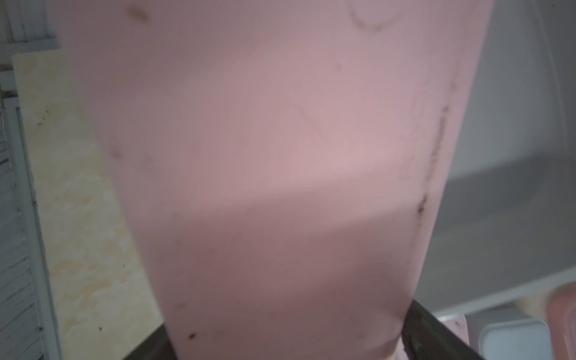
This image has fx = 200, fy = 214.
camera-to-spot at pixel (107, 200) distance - 0.225 meters
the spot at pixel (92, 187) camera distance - 0.224 meters
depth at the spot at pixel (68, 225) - 0.222 meters
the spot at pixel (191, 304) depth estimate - 0.062 meters
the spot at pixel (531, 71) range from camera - 0.250 meters
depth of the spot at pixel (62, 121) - 0.223 meters
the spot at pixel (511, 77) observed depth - 0.248 meters
